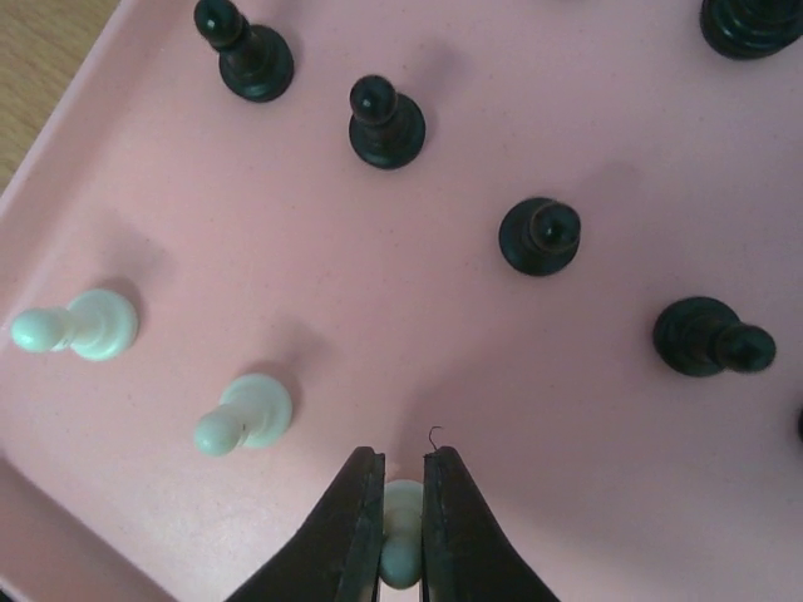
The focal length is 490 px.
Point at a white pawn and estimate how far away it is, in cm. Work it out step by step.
Pixel: (98, 325)
Opposite edges: (23, 348), (134, 313)
Size in the image = sqrt((134 - 23)^2 + (348 - 313)^2) = 116 px
Real size: about 2.2 cm
Distance from the camera = focal length * real size / size in the image = 490 * 2.2 / 116 = 9.3 cm
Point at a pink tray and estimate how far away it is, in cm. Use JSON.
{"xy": [308, 266], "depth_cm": 10.7}
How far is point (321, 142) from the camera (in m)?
0.106
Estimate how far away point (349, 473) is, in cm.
7.6
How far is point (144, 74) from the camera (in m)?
0.107
